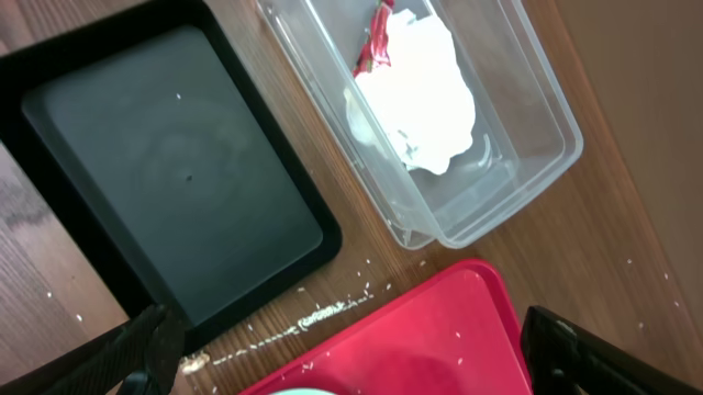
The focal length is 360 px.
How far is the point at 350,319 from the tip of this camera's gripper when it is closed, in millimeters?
299

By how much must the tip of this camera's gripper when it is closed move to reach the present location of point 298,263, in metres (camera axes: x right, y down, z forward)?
(-0.053, 0.032, 0.265)

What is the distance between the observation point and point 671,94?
53.2 centimetres

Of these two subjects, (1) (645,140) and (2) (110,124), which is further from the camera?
(1) (645,140)

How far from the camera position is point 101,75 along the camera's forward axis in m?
0.312

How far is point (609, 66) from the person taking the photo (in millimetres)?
495

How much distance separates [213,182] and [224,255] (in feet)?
0.230

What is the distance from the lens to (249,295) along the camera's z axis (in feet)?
1.133

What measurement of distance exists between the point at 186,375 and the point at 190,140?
8.68 inches

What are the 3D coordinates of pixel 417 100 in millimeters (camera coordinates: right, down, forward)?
(68, -101, 365)

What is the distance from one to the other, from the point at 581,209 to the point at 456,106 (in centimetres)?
25.4

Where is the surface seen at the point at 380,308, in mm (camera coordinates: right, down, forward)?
(31, 120, 386)

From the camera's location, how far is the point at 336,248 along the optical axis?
0.370m

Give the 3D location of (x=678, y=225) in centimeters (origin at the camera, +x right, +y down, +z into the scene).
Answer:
(49.1, 4.1, 53.1)

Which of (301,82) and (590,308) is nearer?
(301,82)

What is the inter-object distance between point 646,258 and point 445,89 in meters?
0.413

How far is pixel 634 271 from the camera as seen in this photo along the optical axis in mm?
505

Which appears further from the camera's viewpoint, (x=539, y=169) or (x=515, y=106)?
(x=515, y=106)

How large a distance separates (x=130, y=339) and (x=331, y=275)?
0.996ft

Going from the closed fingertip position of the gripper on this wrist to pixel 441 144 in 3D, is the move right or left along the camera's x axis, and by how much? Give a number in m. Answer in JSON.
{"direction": "right", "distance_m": 0.094}

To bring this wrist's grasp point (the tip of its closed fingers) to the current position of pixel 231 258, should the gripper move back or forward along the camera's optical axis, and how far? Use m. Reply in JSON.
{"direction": "forward", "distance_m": 0.247}

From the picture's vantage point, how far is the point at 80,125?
307 mm

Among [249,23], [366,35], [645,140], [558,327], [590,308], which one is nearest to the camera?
[558,327]

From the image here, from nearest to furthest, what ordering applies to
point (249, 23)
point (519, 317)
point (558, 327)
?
point (558, 327) < point (249, 23) < point (519, 317)

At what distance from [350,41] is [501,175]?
0.761ft

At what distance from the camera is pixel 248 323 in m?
0.349

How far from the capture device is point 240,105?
13.59 inches
